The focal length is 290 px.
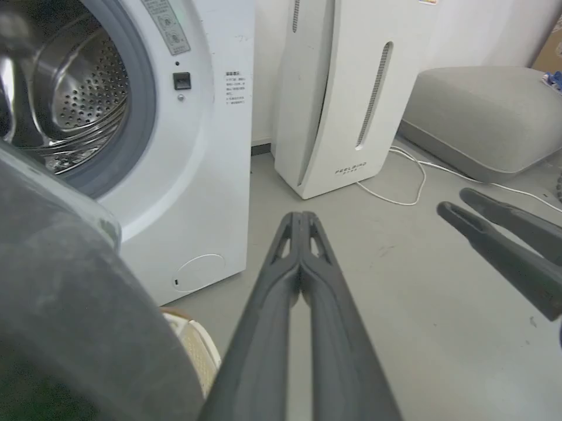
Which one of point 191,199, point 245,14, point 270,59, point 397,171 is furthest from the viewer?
point 397,171

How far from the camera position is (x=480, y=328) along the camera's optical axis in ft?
2.176

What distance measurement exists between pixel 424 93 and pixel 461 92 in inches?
6.38

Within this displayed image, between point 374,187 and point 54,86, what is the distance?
37.83 inches

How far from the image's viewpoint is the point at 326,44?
26.16 inches

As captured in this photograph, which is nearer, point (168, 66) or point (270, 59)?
point (168, 66)

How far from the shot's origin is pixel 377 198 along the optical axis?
1012mm

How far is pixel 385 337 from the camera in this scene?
63.1 centimetres

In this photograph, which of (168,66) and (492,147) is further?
(492,147)

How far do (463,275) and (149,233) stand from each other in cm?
81.8

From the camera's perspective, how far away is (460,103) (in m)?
1.084

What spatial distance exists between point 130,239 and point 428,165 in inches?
47.41

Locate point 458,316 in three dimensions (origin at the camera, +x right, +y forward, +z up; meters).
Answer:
(0.449, 0.685, -0.270)

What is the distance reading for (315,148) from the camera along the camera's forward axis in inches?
32.57

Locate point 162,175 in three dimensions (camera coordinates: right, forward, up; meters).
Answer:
(-0.184, 0.454, 0.054)

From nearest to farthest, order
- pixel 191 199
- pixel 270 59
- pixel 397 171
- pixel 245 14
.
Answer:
1. pixel 245 14
2. pixel 191 199
3. pixel 270 59
4. pixel 397 171

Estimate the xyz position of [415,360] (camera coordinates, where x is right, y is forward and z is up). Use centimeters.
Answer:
(28.9, 59.5, -32.7)

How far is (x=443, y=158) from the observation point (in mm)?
1215

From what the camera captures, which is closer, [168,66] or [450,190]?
[168,66]

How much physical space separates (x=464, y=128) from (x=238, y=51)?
43.25 inches

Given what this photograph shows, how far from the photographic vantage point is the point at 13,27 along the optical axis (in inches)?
20.75

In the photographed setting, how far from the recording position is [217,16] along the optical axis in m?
0.335

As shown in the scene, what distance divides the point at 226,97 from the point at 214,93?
0.054 feet
